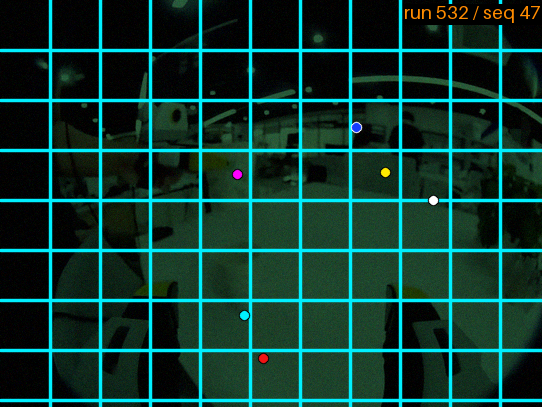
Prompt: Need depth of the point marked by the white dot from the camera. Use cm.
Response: 190.2

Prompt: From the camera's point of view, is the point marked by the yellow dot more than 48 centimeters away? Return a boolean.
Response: True

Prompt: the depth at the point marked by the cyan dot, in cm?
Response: 25.8

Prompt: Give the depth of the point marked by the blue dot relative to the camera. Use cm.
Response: 264.6

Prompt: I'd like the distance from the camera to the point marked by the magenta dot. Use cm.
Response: 20.5

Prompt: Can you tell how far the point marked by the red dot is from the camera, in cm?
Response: 17.9

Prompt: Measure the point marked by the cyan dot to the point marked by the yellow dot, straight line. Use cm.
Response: 112.5

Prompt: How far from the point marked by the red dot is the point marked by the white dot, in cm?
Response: 286.4

